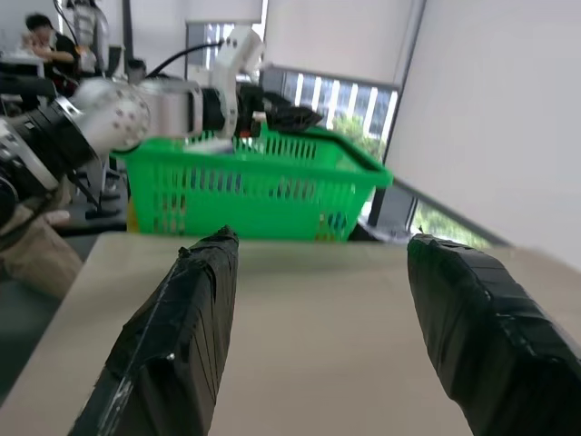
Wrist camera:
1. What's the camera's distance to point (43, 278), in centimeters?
88.5 centimeters
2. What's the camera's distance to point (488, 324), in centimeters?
6.2 centimeters
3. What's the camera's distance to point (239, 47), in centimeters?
39.8 centimeters
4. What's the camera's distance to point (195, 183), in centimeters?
49.1 centimeters
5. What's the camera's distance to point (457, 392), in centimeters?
7.0 centimeters
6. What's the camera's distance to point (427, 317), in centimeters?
8.4 centimeters
